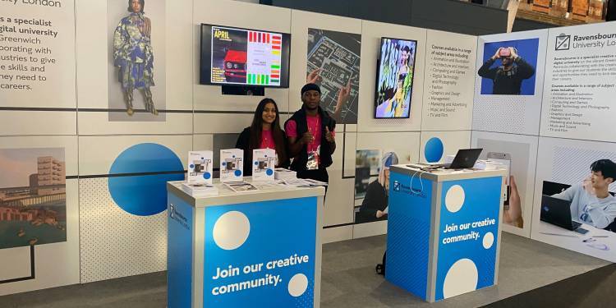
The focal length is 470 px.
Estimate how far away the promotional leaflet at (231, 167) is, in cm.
298.8
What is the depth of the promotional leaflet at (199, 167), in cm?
283.2
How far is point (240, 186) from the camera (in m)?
2.88
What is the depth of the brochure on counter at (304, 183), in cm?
310.1
